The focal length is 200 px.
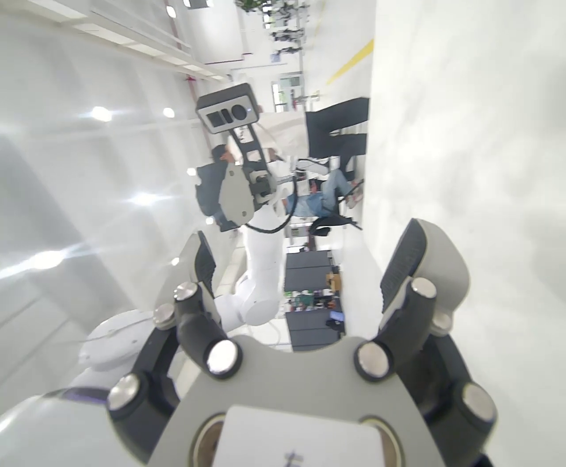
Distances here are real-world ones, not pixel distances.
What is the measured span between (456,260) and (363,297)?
307.0cm

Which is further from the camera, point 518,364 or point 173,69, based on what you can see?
point 173,69

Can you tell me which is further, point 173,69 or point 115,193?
point 173,69

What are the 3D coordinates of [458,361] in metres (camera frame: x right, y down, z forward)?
(0.055, 0.050, 0.068)

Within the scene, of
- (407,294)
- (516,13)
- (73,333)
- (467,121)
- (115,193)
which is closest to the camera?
(407,294)

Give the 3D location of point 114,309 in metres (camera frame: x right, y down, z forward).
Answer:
(-3.371, 1.652, 3.577)

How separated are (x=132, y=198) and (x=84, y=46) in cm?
269.7

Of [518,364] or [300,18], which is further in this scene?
[300,18]

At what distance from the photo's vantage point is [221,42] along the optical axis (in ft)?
18.480

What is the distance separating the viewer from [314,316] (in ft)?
15.463

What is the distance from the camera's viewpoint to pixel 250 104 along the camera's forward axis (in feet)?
0.732

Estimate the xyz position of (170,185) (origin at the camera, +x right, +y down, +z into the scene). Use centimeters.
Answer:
(-318.2, -81.9, 483.5)

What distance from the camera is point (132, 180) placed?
400.6 cm

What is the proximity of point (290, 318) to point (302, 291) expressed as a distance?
27.95 inches

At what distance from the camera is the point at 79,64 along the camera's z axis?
10.893 feet

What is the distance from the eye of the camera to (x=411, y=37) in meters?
0.245

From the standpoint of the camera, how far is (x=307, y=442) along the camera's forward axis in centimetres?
4.5

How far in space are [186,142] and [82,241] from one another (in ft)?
10.734

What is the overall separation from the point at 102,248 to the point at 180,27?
607.8 centimetres

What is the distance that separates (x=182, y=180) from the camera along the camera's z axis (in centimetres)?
517.1

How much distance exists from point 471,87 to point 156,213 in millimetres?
5458

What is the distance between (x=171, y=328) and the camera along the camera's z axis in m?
0.079

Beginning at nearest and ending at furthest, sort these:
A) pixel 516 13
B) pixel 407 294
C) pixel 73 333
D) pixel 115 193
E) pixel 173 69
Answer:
pixel 407 294
pixel 516 13
pixel 73 333
pixel 115 193
pixel 173 69
